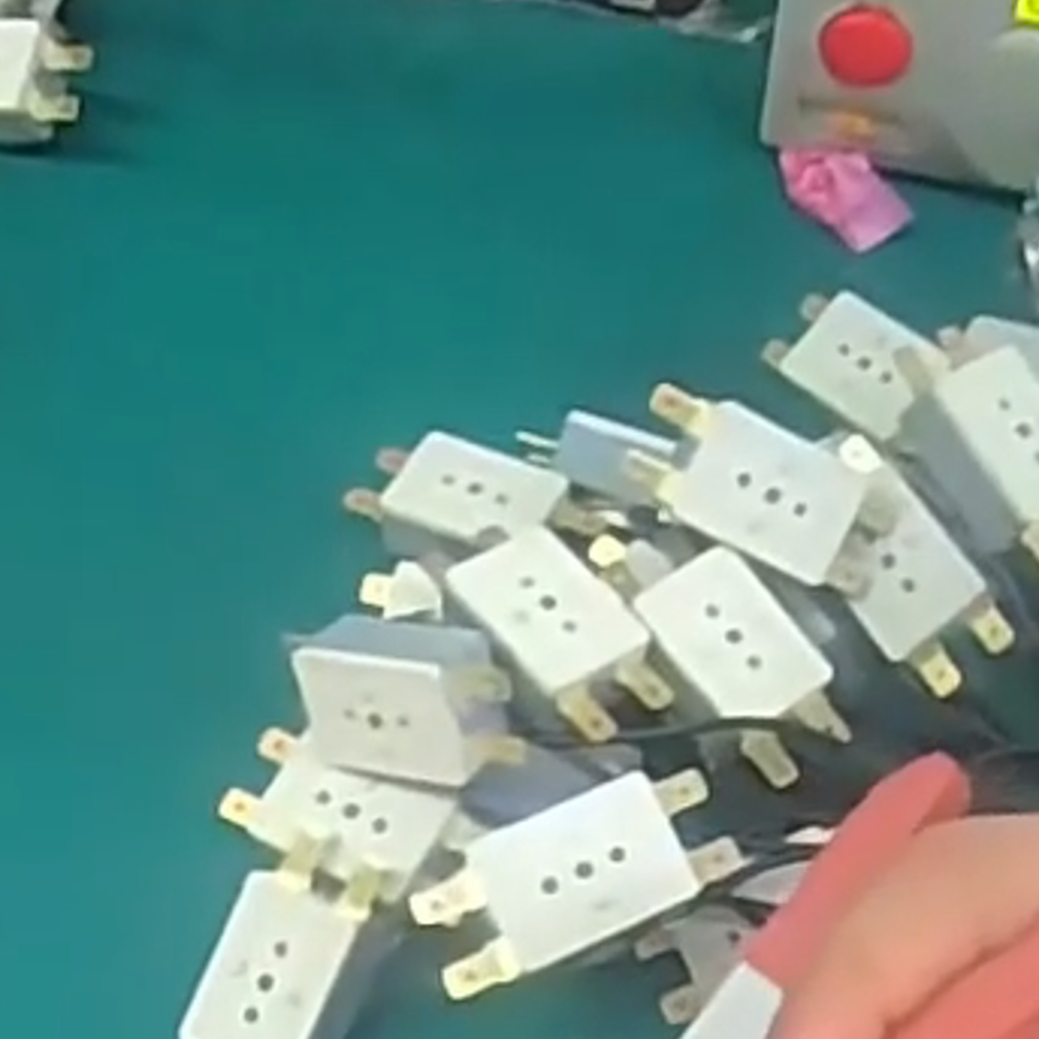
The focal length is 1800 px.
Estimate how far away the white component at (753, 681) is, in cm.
37.6
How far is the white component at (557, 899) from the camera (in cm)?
34.4
